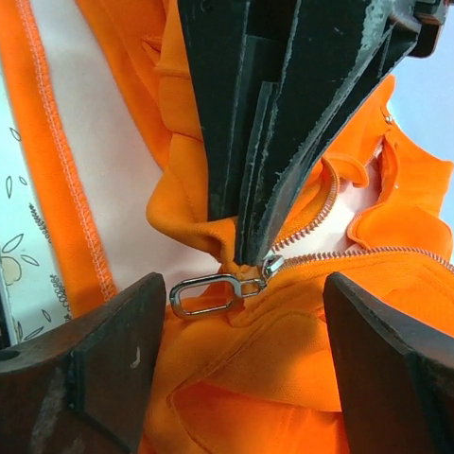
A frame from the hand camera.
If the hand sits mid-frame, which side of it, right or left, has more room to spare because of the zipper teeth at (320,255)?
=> left
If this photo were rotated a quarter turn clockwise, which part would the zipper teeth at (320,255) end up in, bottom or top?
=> bottom
